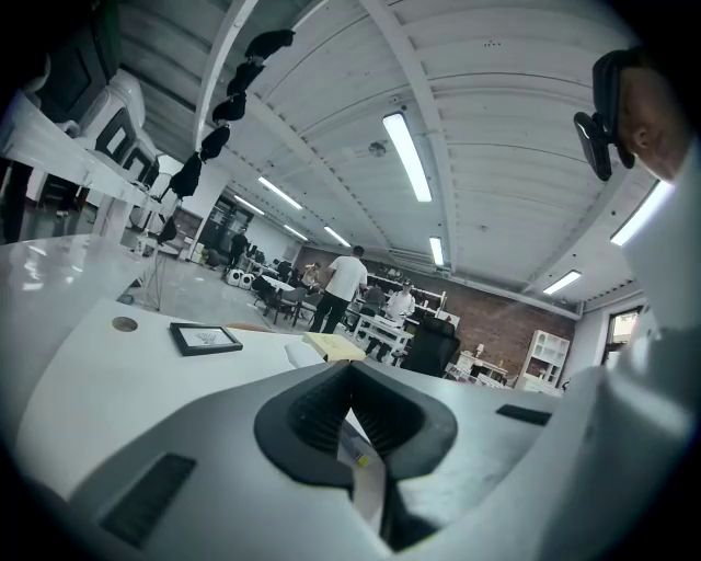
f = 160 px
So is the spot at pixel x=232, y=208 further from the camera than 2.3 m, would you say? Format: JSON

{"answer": true}

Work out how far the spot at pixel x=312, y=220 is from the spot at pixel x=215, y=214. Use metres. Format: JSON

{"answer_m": 3.0}

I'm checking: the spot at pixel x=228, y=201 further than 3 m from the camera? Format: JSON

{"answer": true}

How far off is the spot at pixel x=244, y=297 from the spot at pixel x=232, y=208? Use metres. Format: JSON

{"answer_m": 3.0}

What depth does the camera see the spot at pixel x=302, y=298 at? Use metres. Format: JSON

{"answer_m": 2.9}

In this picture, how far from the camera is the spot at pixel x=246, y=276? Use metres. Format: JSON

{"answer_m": 3.9}

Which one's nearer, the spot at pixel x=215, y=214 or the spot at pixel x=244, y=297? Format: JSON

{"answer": "spot at pixel x=244, y=297"}

